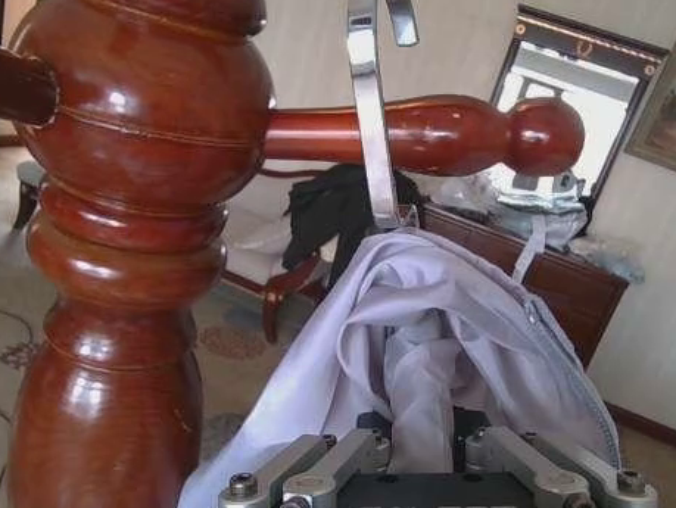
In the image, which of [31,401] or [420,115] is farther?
[31,401]

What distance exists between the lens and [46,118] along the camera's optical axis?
0.601 feet

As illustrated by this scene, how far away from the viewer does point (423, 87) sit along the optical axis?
3.184 meters

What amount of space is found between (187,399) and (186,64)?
0.464 ft

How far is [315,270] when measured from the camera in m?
2.804

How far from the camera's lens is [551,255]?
8.787ft

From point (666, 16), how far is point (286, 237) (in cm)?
214.4

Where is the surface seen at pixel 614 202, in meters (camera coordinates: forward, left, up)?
(2.989, -1.473, 0.277)

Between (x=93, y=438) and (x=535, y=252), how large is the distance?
262.7 centimetres

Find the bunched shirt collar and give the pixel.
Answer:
(421, 357)

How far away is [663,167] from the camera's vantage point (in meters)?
2.877

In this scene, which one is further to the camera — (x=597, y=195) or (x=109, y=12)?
(x=597, y=195)

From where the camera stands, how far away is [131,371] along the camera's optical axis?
0.771 feet

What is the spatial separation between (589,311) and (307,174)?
5.531 ft

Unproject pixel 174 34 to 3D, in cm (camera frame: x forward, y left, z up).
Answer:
(18.9, 5.0, 6.8)

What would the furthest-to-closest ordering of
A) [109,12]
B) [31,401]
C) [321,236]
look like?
[321,236] → [31,401] → [109,12]

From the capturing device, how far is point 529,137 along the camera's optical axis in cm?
20.3

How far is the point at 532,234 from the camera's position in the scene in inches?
105.20
